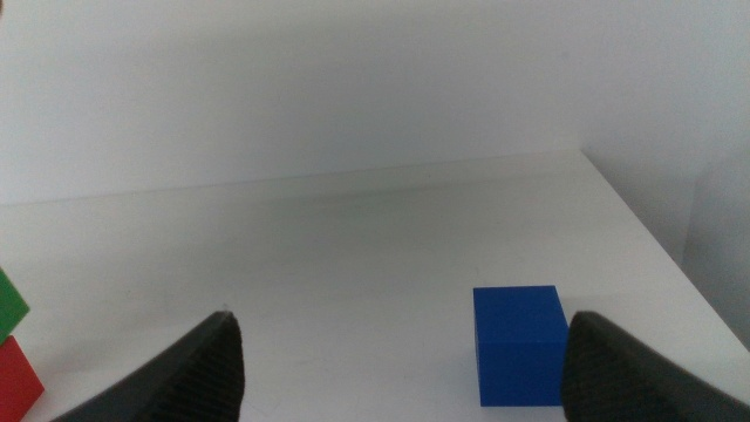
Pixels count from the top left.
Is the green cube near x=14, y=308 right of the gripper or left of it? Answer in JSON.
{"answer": "left"}
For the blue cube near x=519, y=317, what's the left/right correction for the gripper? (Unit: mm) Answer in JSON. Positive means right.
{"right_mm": 75}
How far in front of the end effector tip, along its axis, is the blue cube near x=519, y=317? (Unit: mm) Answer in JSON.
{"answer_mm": 164}
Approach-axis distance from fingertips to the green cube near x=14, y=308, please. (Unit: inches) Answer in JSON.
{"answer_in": 7.8}
